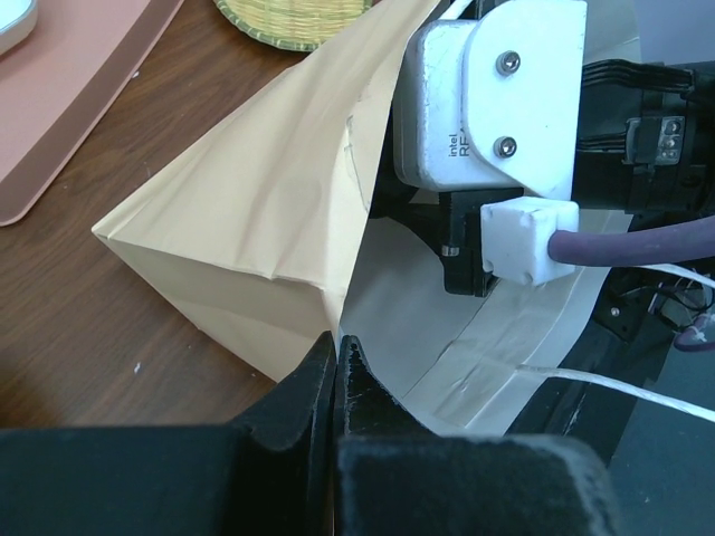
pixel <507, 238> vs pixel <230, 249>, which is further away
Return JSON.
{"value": "pixel <230, 249>"}
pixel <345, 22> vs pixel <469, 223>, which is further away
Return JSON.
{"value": "pixel <345, 22>"}
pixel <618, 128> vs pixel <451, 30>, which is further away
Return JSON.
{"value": "pixel <618, 128>"}
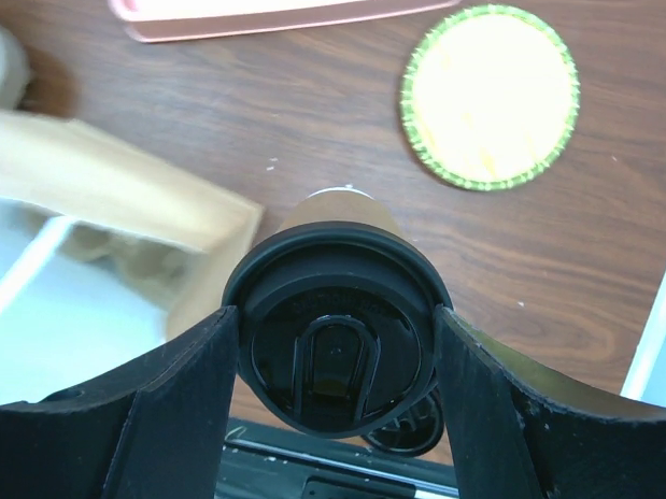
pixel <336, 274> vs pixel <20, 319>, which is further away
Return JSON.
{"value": "pixel <20, 319>"}
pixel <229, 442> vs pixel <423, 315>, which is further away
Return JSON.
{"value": "pixel <229, 442>"}
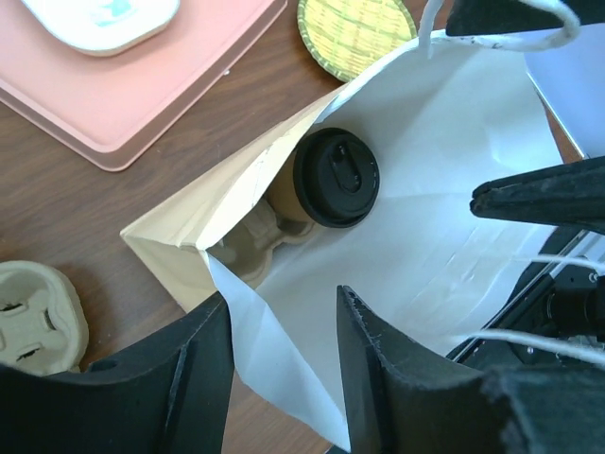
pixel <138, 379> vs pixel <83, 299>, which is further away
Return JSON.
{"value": "pixel <83, 299>"}
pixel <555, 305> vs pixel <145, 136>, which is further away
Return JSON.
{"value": "pixel <555, 305>"}
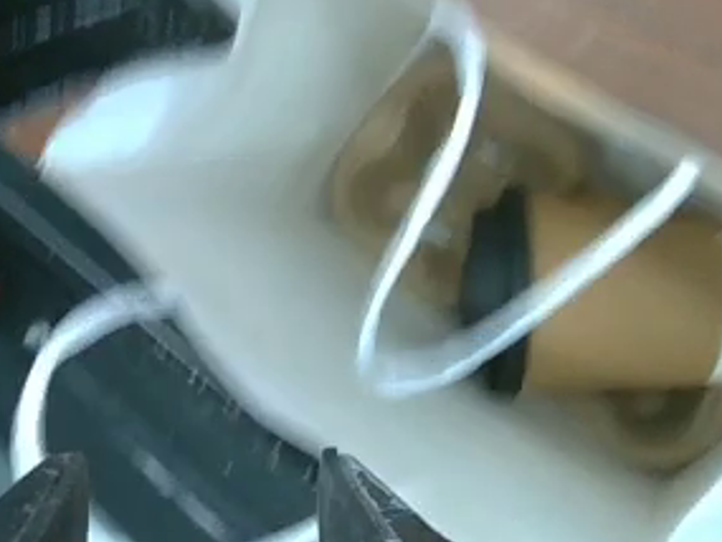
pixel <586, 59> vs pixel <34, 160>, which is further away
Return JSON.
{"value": "pixel <34, 160>"}
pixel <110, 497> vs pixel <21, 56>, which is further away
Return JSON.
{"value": "pixel <110, 497>"}
